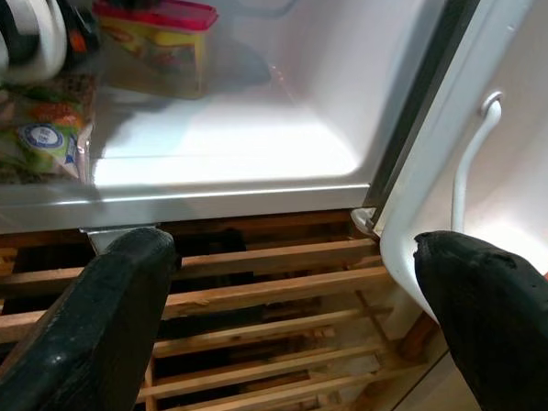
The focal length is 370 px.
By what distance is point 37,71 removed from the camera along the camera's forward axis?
239mm

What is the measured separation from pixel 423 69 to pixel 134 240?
8.34 inches

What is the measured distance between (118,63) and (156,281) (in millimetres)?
311

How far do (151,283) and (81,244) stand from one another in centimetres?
21.3

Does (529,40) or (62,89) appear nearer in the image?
(529,40)

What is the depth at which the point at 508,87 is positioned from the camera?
0.512 ft

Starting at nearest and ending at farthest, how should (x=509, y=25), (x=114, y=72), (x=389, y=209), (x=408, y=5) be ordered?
(x=509, y=25), (x=408, y=5), (x=389, y=209), (x=114, y=72)

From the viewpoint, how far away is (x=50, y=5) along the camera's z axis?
0.221 metres

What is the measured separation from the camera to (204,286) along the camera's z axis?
0.258m

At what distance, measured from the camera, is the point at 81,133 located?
25.0 cm

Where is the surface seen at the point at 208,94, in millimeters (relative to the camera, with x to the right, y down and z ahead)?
(-61, -104, 346)

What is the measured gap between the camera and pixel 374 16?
237 mm

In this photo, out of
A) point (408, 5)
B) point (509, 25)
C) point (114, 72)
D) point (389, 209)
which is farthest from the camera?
point (114, 72)

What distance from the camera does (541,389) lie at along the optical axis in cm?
6.1

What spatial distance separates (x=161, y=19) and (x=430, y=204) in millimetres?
259

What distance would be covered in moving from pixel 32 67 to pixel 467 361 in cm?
28.0

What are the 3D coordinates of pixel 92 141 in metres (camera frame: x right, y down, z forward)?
(-0.130, -0.046, 0.262)

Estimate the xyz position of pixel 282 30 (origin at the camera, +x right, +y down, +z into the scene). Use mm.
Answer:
(8, -184, 391)

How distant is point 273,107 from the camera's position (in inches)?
13.36

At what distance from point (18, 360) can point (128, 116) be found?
27.5 cm

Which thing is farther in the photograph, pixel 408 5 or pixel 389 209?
pixel 389 209

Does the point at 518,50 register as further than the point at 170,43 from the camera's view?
No

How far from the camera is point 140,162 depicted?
0.826ft
